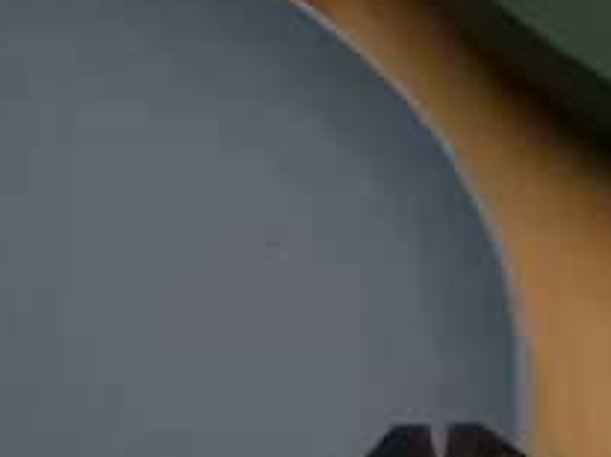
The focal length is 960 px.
**Question:** Give the depth of the point at (408, 255) relative to the camera. Give it in centimetres. Leave out the unit.
**Answer:** 20.8

**Question:** Do you think the point at (63, 370) or the point at (234, 137) is closer to the camera?
**Answer:** point at (63, 370)

**Question:** For my depth test, please say which of the point at (98, 431) and the point at (30, 19) is the farther object.
**Answer:** point at (30, 19)

**Question:** Depth of the point at (399, 199) from the viewer (centimetres)? Leave out the unit.
**Answer:** 21.5

